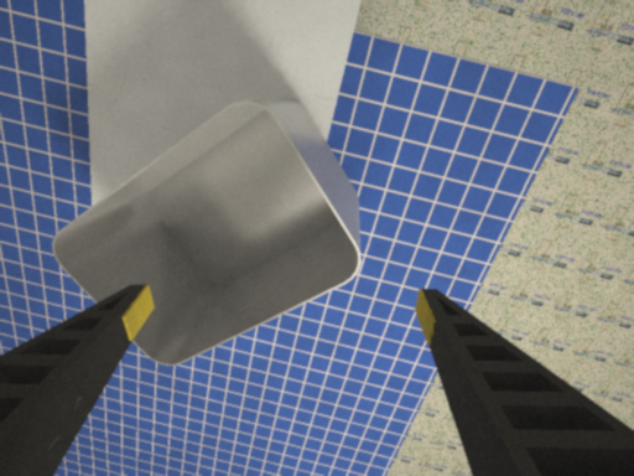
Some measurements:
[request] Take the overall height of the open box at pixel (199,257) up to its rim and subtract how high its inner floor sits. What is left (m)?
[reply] 0.138
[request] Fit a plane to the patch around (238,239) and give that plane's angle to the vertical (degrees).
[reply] 90
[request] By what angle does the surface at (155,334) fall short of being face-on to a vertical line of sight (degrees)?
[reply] 90
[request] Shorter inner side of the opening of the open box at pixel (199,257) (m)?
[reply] 0.142
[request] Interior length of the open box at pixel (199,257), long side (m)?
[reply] 0.211
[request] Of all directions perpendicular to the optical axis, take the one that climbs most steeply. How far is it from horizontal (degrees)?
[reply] 24
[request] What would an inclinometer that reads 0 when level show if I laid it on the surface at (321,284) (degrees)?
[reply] 90
